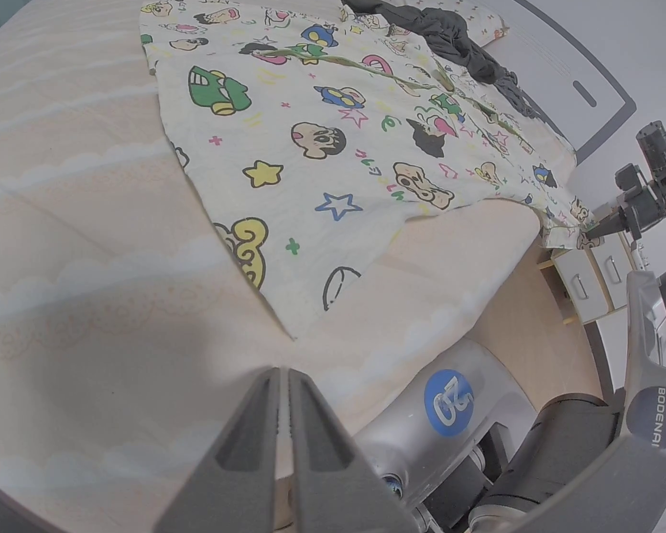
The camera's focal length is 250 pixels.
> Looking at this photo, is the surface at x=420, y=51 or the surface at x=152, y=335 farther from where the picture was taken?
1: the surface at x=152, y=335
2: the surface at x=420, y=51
2
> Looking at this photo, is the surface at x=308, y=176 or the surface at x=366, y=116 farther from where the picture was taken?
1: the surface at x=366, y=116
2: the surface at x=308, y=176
1
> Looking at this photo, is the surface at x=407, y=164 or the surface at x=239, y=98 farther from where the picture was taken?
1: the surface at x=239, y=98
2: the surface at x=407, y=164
2
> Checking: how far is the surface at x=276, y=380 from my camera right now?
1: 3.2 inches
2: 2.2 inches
1
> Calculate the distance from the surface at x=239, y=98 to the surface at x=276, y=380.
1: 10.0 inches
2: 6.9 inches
2
